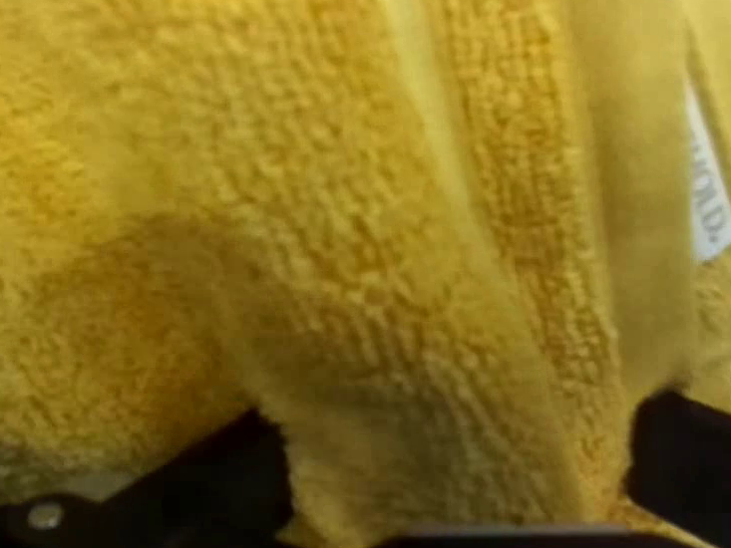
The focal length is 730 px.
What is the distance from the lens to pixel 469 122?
0.111 meters

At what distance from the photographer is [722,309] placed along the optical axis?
0.134 meters

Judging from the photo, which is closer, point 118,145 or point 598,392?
point 118,145

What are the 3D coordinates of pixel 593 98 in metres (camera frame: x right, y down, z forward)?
(0.035, -0.027, 0.117)

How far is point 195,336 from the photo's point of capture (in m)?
0.114

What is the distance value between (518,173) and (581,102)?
0.015 metres

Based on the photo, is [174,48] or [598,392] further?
[598,392]

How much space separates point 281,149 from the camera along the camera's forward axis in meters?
0.101

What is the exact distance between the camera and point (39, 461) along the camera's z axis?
114 millimetres

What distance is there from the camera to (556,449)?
122mm

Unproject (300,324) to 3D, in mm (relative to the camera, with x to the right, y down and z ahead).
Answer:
(-10, 8, 108)

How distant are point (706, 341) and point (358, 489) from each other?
67mm

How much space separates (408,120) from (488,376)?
0.040 meters

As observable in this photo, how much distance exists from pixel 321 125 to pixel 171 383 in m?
0.048

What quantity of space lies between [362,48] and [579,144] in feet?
0.123

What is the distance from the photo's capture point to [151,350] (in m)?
0.114

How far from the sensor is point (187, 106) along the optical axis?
0.099 meters

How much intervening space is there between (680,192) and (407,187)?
49mm

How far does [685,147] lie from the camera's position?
0.409 ft

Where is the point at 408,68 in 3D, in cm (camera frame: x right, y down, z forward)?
(0.6, -3.0, 10.6)

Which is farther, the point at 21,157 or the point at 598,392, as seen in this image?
the point at 598,392
